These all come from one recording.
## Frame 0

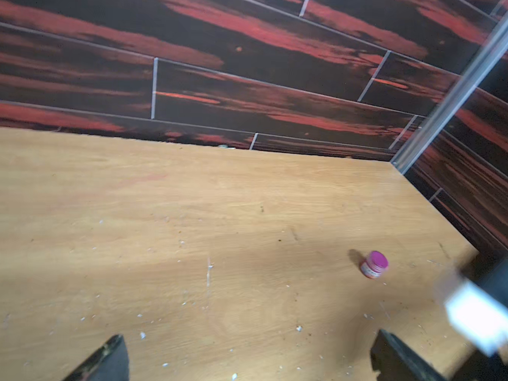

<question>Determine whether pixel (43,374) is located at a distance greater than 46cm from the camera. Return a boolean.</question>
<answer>false</answer>
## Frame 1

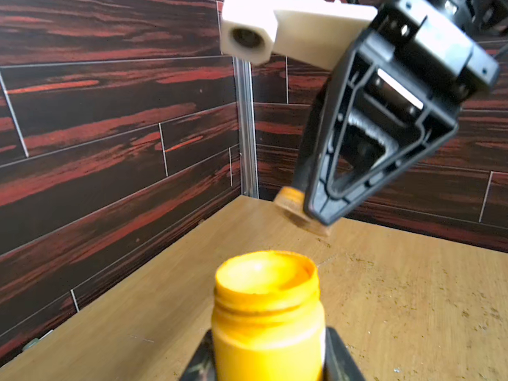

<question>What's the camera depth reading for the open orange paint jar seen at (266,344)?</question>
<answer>~7cm</answer>
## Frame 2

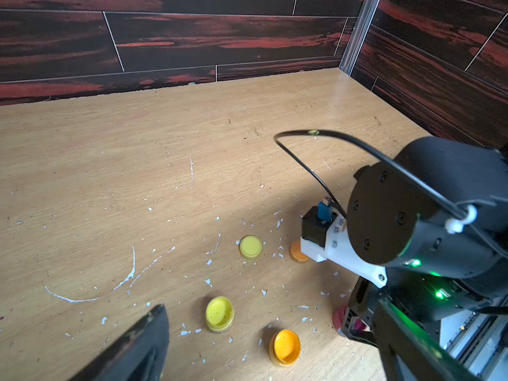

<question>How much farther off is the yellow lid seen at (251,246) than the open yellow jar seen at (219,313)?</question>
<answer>~6cm</answer>
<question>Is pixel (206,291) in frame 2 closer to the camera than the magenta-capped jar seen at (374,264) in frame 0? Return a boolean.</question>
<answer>true</answer>
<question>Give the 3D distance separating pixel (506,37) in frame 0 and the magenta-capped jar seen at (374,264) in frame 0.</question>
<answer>~61cm</answer>
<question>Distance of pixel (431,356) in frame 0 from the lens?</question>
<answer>~36cm</answer>
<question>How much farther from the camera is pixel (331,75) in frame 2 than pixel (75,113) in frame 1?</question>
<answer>31cm</answer>
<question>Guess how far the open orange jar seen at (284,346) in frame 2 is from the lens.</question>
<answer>~23cm</answer>
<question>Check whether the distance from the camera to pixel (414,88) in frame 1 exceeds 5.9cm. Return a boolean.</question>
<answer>true</answer>
